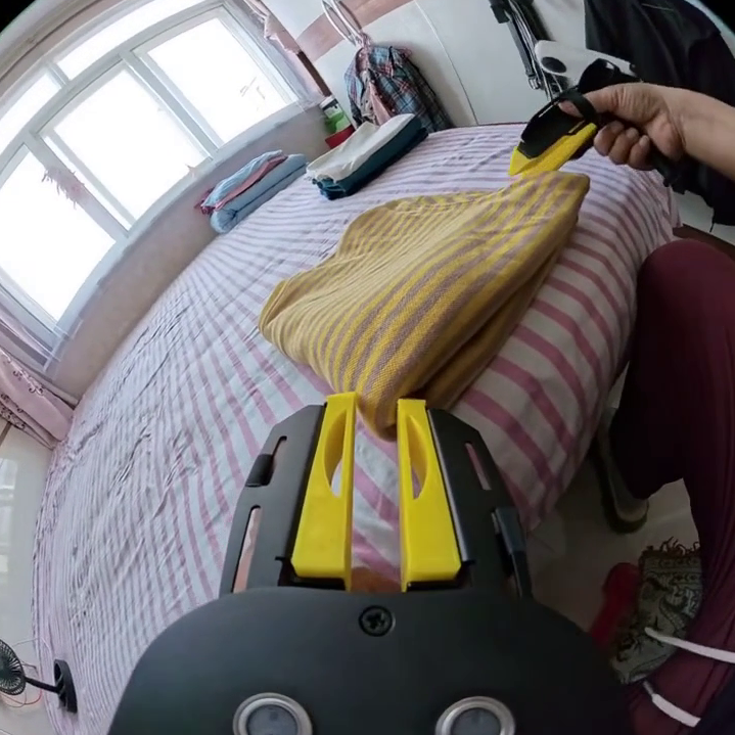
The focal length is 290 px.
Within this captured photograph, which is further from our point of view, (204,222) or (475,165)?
(204,222)

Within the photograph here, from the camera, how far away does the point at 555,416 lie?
230 millimetres

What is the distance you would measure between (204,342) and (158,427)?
0.778 ft

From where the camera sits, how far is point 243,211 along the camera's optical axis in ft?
4.852

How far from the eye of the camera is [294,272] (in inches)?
24.18

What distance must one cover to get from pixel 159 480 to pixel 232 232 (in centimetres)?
141.7

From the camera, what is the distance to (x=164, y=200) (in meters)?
1.669

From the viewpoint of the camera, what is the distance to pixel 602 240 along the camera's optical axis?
10.60 inches

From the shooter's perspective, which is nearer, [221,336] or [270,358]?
[270,358]

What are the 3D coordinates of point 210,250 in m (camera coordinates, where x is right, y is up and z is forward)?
(-0.945, 0.723, 1.521)

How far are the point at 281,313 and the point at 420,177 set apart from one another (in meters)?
0.497

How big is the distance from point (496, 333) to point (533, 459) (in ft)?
0.385

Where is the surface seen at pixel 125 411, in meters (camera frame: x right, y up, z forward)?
(-0.839, -0.130, 0.772)

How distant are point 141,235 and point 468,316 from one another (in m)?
2.350

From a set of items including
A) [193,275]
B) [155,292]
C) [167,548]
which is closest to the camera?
[167,548]

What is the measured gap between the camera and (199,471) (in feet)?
1.240

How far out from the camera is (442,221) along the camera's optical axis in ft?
1.118

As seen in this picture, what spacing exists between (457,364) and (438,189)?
1.533ft

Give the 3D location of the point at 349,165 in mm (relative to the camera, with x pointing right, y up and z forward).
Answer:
(-55, 616, 757)

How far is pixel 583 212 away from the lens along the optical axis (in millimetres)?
299

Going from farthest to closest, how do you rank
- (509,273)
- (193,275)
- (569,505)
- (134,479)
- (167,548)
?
(193,275), (569,505), (134,479), (167,548), (509,273)

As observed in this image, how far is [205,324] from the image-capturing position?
734 mm

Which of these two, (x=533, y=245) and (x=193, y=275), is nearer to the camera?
(x=533, y=245)
